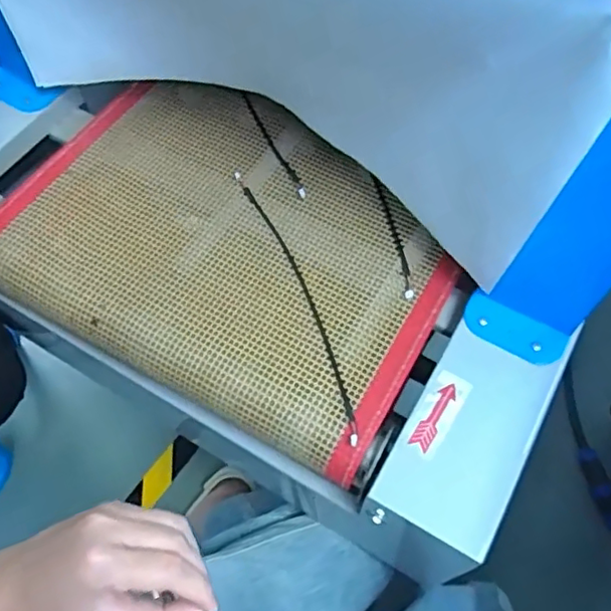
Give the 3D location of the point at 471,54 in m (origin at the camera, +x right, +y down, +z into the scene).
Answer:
(0.098, -0.147, 0.354)

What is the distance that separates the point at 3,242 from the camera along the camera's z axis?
1.747 feet

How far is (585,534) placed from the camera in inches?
42.70

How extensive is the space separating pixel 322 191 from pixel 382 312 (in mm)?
135

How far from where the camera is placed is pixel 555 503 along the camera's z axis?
1133 millimetres

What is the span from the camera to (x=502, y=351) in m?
0.466

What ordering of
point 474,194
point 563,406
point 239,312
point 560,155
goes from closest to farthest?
point 560,155, point 474,194, point 239,312, point 563,406

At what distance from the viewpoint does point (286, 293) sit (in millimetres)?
513

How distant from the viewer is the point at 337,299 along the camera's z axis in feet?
1.668

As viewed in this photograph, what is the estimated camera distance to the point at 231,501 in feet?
2.705

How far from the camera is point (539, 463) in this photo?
114.9 cm

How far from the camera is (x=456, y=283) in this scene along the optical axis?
1.701ft

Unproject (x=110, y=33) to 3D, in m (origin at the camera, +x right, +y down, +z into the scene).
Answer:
(-0.174, -0.242, 0.535)

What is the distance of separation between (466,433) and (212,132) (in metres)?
0.369

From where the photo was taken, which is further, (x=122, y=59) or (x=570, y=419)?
(x=570, y=419)

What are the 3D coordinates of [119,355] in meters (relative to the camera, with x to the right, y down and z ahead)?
(-0.156, 0.042, 0.502)

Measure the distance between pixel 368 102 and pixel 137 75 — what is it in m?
0.238

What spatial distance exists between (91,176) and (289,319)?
0.240m

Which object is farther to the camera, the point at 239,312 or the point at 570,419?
the point at 570,419

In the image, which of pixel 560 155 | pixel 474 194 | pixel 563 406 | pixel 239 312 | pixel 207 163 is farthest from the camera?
pixel 563 406

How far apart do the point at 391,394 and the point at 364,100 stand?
0.758ft

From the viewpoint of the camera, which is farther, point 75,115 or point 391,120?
point 75,115

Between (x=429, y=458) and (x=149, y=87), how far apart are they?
1.478 ft
